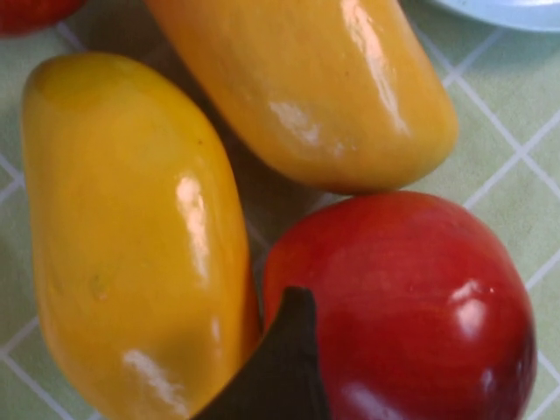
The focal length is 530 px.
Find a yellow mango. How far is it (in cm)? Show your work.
Pixel: (146, 297)
Opposite edges: (32, 247), (243, 224)
Size in the image = sqrt((243 - 32)^2 + (247 - 224)^2) = 212 px
Actual size: about 6.1 cm
Distance from the camera = focal length * actual size / size in the image = 530 * 6.1 / 212 = 15.2 cm
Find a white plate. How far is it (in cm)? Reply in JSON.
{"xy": [526, 15], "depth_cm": 19.2}
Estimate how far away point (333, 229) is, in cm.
14.7
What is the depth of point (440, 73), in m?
0.20
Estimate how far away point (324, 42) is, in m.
0.15
